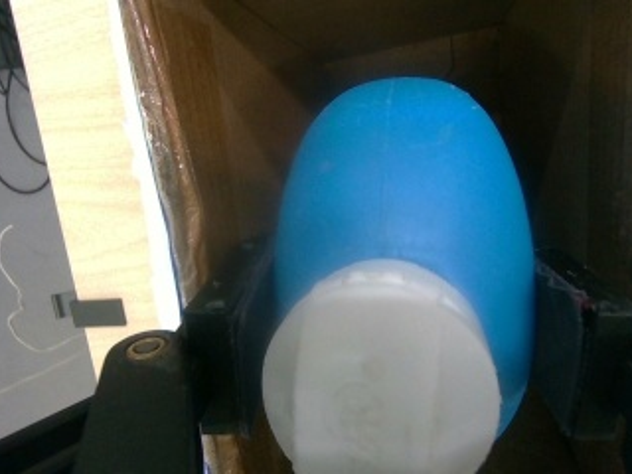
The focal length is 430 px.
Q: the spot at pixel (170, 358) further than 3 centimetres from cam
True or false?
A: True
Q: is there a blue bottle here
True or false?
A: True
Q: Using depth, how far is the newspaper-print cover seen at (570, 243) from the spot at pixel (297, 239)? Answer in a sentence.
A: This image doesn't seem to have a newspaper-print cover in it.
